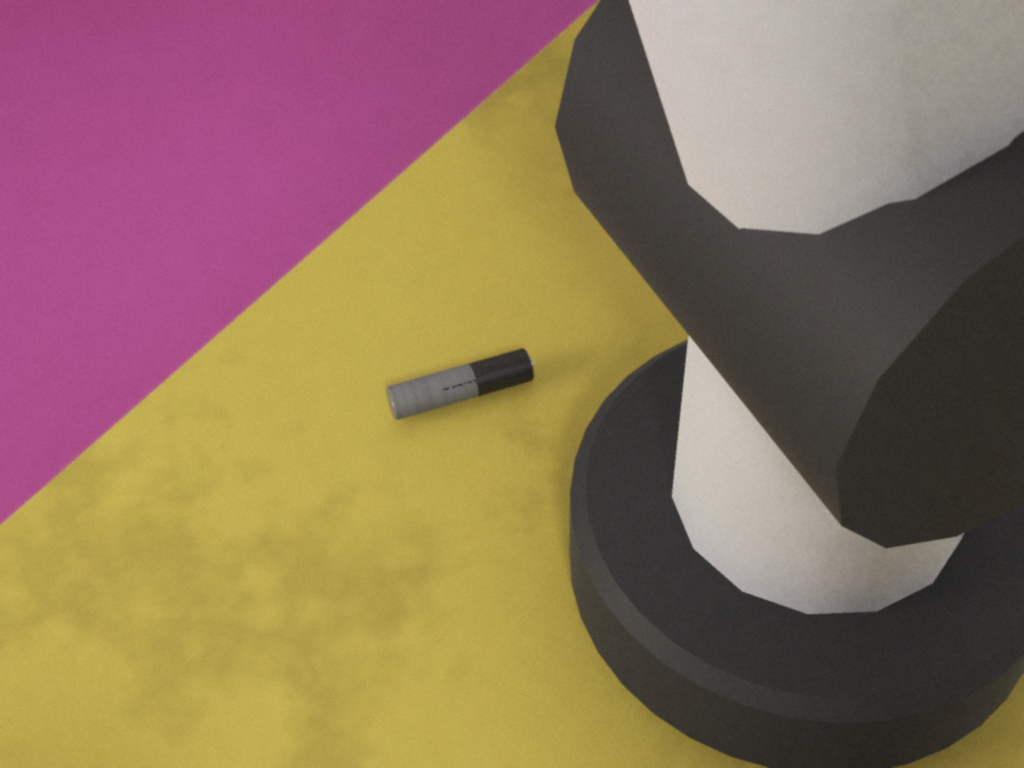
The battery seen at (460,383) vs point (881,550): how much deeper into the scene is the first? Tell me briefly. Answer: 4.1 in behind.
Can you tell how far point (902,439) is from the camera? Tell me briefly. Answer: Looks like 10.2 in.
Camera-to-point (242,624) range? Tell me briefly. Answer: Roughly 15.5 in from the viewpoint.
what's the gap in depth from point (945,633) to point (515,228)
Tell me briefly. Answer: 5.7 in more distance.
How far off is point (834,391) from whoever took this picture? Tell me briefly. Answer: Depth: 9.8 in.
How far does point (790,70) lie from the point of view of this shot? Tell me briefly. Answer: Maybe 8.6 in.
